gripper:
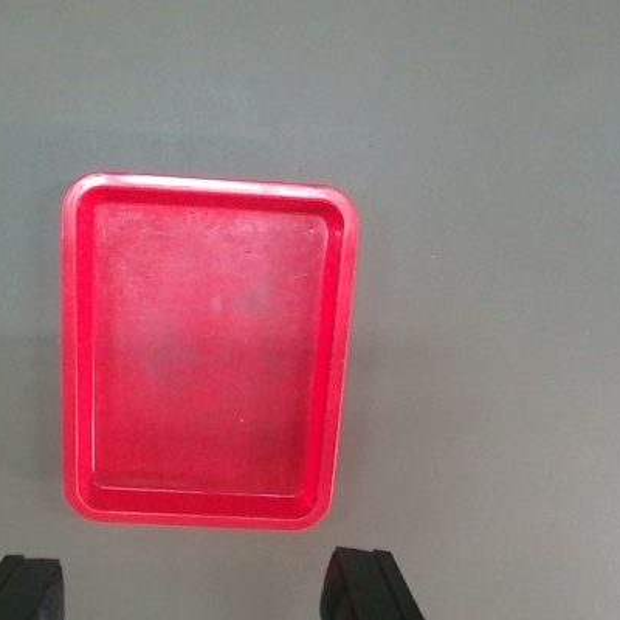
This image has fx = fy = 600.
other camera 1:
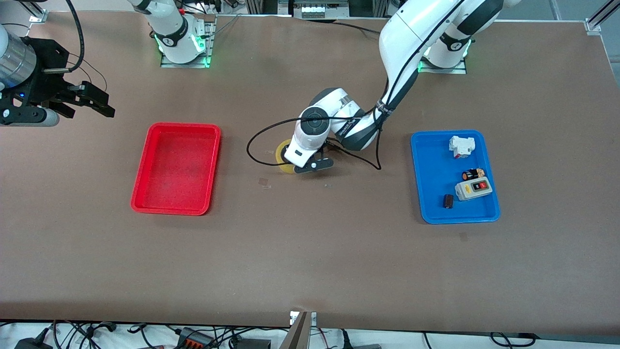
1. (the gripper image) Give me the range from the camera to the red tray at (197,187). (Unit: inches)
20.9 inches.
